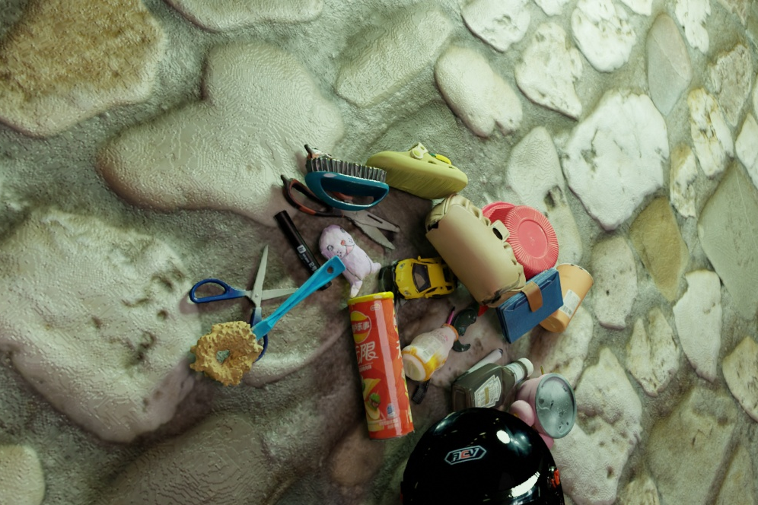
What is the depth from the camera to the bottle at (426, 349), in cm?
112.5
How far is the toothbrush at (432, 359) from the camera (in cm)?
116.5
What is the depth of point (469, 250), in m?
1.119
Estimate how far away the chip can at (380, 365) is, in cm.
105.3
